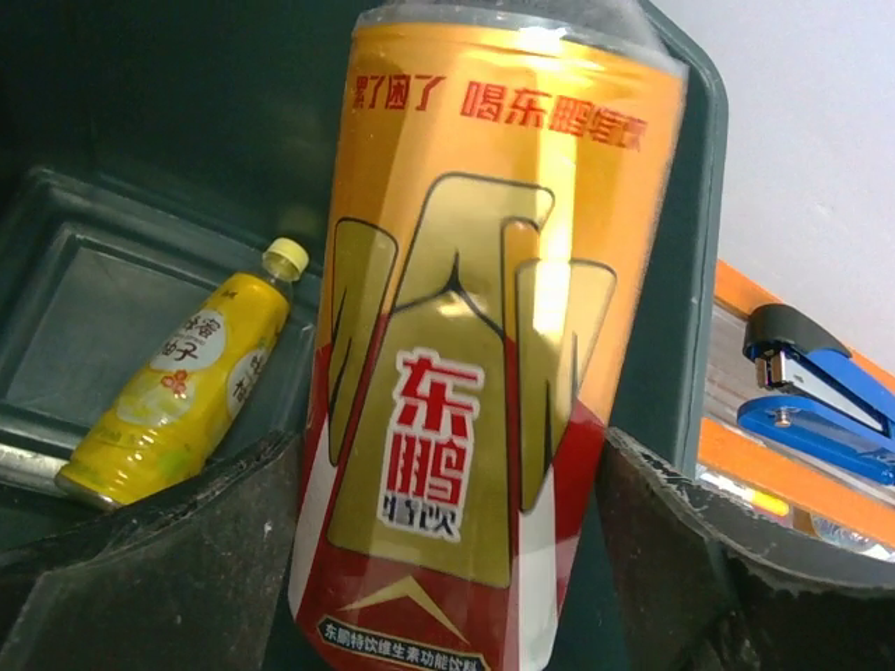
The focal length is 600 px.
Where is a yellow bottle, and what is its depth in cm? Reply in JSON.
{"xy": [178, 392], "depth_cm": 37.7}
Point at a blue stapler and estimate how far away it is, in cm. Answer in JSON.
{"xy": [828, 392], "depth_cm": 30.5}
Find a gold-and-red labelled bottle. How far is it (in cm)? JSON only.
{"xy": [478, 348], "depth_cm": 11.3}
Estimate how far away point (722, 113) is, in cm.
24.5
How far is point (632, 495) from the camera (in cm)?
11.4
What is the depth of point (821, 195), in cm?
34.0
